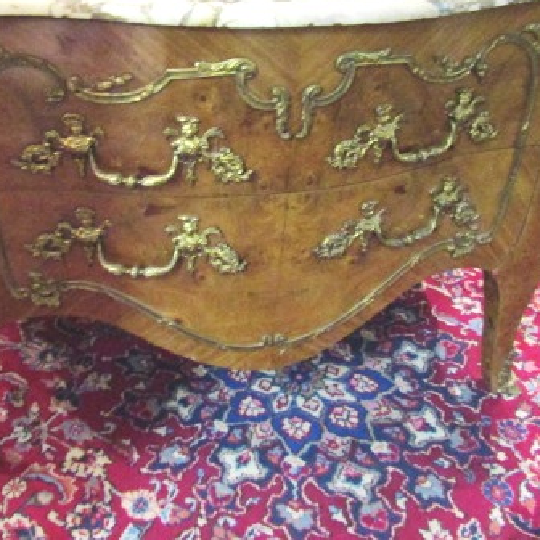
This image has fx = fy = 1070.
camera range to the carved floral mount @ <180, 158> = 5.1 feet
estimated 3D distance, the carved floral mount @ <180, 158> to the upper drawer @ <235, 102> = 0.4 feet
the upper drawer or the point at <18, 378> farther away = the point at <18, 378>
